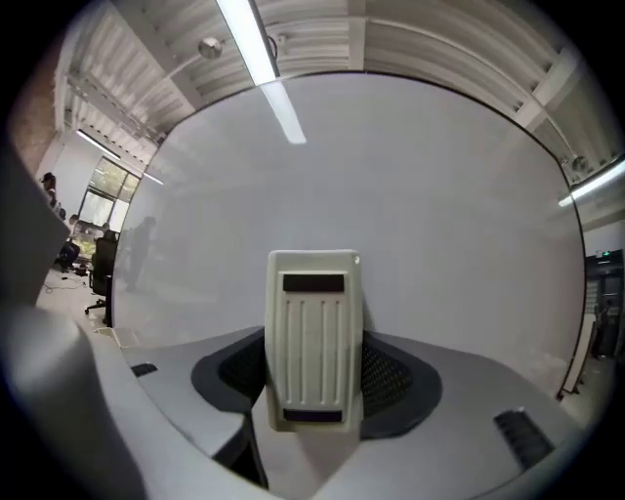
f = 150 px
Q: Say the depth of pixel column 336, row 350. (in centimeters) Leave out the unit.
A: 7.4
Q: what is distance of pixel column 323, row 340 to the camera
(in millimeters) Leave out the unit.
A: 76
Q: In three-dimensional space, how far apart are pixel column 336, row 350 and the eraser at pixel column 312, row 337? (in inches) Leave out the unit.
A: 0.6
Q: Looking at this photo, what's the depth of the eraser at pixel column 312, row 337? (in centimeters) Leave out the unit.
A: 7.7
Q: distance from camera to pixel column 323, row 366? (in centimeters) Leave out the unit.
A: 7.1
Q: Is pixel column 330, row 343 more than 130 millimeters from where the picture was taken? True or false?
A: False.
